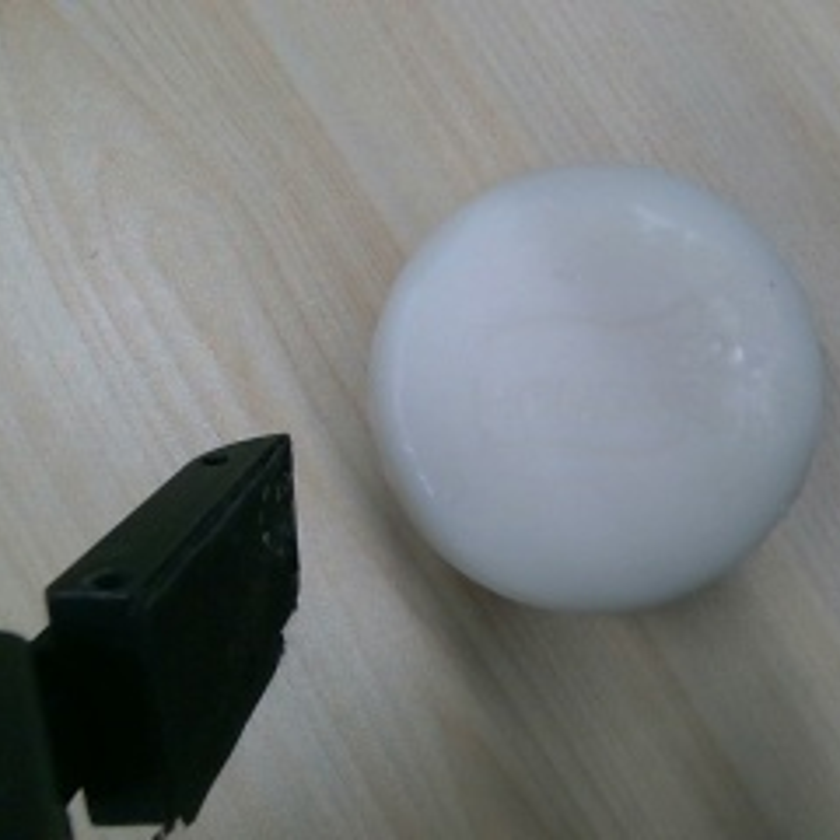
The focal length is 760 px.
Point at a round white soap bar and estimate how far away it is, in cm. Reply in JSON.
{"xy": [596, 355], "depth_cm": 10.3}
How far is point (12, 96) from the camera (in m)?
0.14
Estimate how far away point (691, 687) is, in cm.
13.7
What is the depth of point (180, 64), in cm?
14.2
